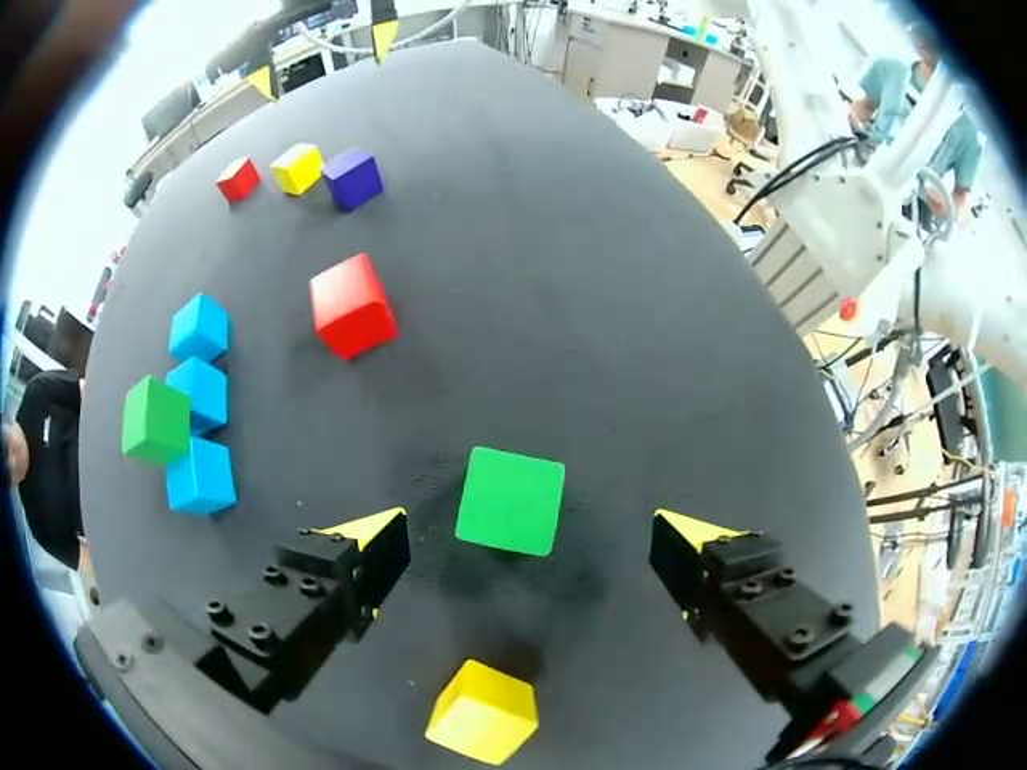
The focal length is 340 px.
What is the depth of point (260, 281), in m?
0.16
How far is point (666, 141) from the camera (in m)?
1.38
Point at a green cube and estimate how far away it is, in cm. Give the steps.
Position in the image: (511, 490)
Edges: (462, 492), (556, 511)
Size in pixels = sqrt((556 - 462)^2 + (511 - 492)^2) = 96 px
Physical size: about 3.0 cm
Depth = focal length * physical size / size in pixels = 340 * 3.0 / 96 = 10.6 cm
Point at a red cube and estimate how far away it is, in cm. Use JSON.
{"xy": [355, 320], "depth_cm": 12.3}
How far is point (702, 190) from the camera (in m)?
1.35
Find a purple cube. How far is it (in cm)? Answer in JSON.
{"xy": [350, 172], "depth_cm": 15.1}
